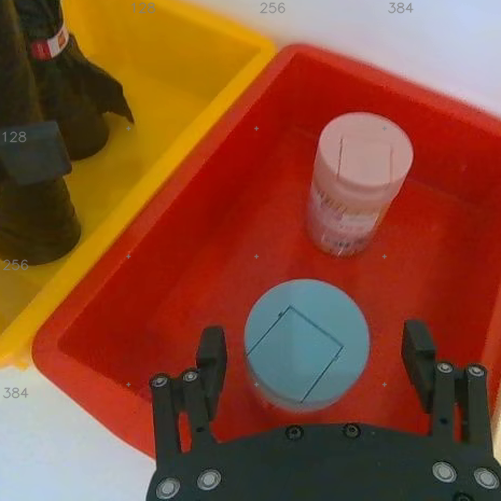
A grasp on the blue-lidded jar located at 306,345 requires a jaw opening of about 0.050 metres.
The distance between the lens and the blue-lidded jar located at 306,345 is 0.165 metres.
